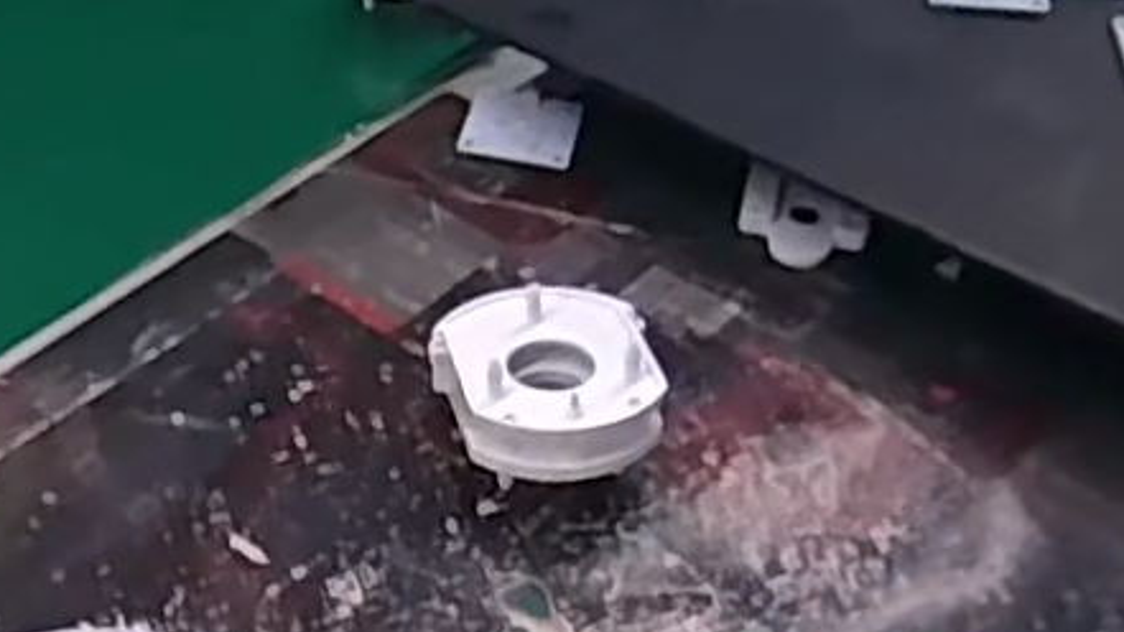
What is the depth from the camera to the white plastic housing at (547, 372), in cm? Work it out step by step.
Edges: (431, 383), (668, 383)
Physical size parallel to the image plane ≈ 7.1 cm
Size in pixels = 668 - 431 = 237 px
Focal length ≈ 1470 px
Depth = focal length × physical size / size in pixels = 1470 × 7.1 / 237 = 44.0 cm
